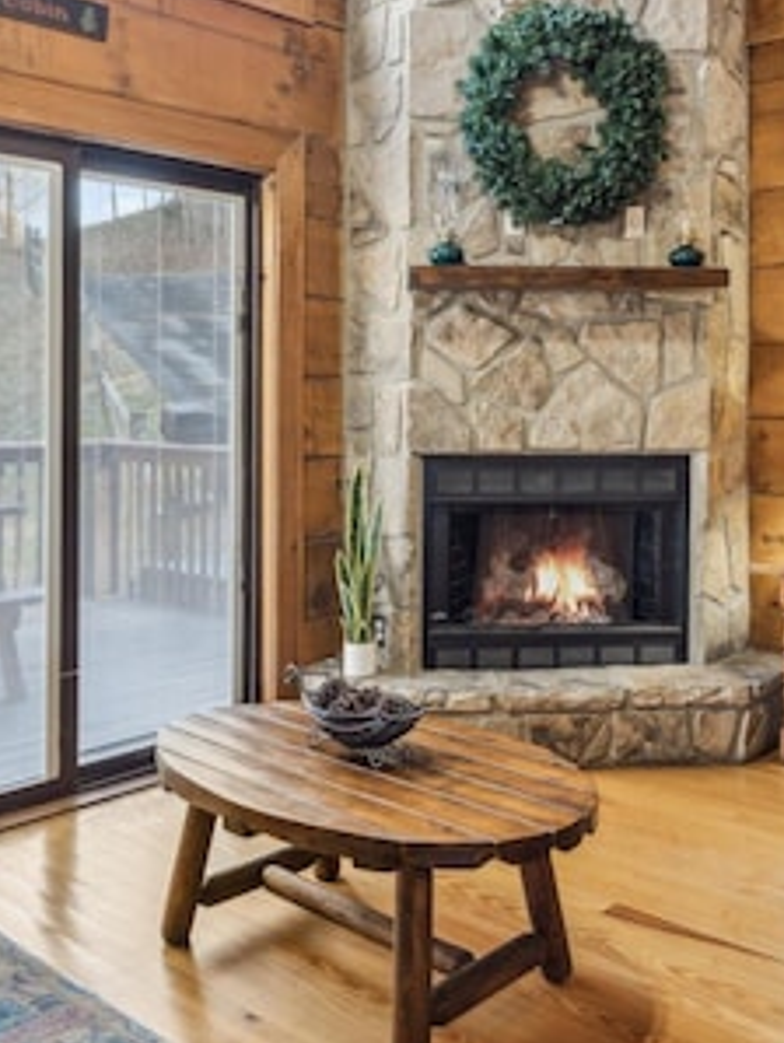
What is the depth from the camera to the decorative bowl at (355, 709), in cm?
255.3
